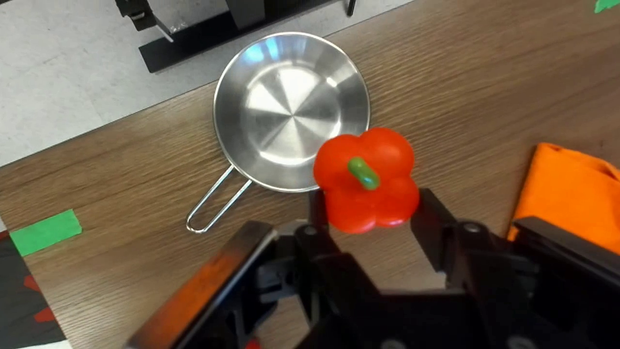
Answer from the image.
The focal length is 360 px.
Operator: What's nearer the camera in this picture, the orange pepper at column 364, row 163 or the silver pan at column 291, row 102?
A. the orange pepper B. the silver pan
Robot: A. the orange pepper
